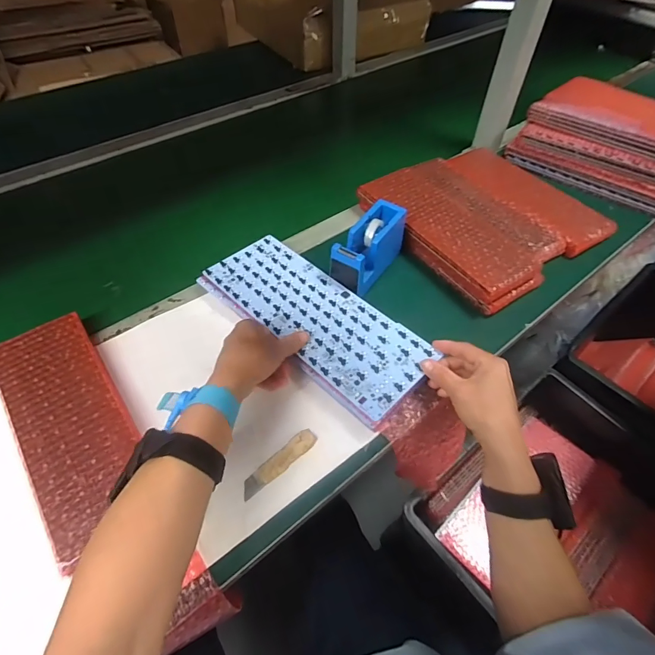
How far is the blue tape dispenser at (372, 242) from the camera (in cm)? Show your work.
Opposite edges: (401, 207), (338, 282)
Actual span ≈ 13.5 cm
Span in the image = √((401 - 338)² + (282 - 207)²) = 98 px
Focal length ≈ 400 px
Depth = focal length × actual span / span in the image = 400 × 13.5 / 98 = 55.1 cm
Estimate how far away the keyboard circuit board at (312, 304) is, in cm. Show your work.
Opposite edges: (237, 251), (407, 394)
Actual span ≈ 28.1 cm
Span in the image = √((407 - 237)² + (394 - 251)²) = 222 px
Depth = focal length × actual span / span in the image = 400 × 28.1 / 222 = 50.6 cm
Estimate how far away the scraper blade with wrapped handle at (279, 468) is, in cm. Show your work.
Opposite edges: (243, 494), (313, 433)
Actual span ≈ 9.6 cm
Span in the image = √((313 - 243)² + (494 - 433)²) = 93 px
Depth = focal length × actual span / span in the image = 400 × 9.6 / 93 = 41.3 cm
